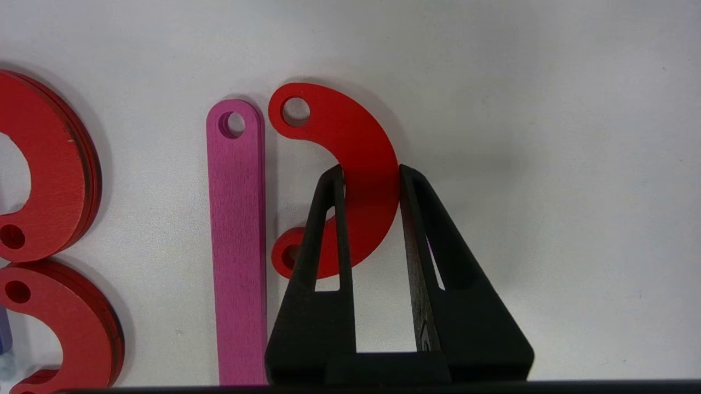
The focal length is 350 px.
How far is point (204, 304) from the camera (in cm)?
13.4
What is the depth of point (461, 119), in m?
0.111
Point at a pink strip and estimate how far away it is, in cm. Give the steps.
Location: (234, 152)
Edge pixels: (212, 242), (264, 242)
Apparent span = 264 - 212 = 52 px
Actual span ≈ 1.8 cm
Distance from the camera = focal length × actual span / apparent span = 350 × 1.8 / 52 = 12.1 cm
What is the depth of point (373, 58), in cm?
10.9
